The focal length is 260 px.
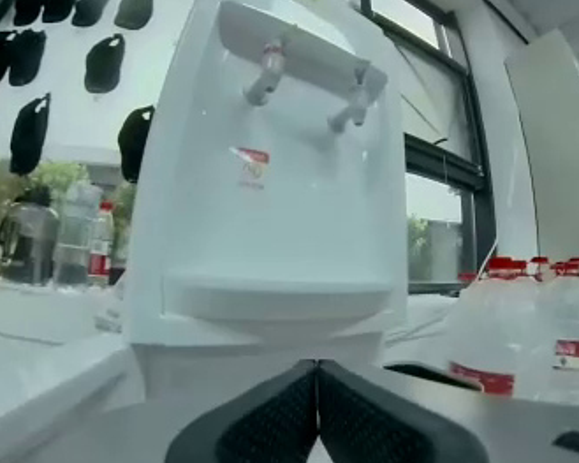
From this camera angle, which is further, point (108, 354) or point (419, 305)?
point (419, 305)

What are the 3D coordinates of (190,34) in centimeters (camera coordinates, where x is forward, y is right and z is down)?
(22.1, -10.0, -19.4)

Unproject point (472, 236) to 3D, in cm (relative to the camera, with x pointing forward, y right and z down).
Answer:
(139.2, 110.2, 3.2)

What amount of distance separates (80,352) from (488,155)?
190.1 centimetres

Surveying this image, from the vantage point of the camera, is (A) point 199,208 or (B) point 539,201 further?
(B) point 539,201

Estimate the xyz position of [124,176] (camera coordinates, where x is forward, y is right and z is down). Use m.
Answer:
(0.780, -0.533, -0.174)

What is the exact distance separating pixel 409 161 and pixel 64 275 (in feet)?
4.36

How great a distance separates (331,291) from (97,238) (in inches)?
25.66

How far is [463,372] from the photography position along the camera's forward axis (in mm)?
506

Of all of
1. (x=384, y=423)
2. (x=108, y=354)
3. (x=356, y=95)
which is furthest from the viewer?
(x=356, y=95)

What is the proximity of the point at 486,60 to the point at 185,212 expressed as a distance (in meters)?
2.15

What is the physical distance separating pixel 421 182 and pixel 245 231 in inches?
51.08

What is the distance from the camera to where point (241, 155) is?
0.26 metres

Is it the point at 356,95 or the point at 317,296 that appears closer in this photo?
the point at 317,296

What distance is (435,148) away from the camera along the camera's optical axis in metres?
1.20

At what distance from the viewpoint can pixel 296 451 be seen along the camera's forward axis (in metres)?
0.09

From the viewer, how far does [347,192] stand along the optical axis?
0.31m

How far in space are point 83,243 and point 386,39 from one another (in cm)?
69.7

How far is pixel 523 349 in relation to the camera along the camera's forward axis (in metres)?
0.42

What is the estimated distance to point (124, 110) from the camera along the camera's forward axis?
0.81 m

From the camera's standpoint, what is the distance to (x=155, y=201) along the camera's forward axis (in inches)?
7.82

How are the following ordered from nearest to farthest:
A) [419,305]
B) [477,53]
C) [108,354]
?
[108,354] → [419,305] → [477,53]

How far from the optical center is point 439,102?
135.1 centimetres
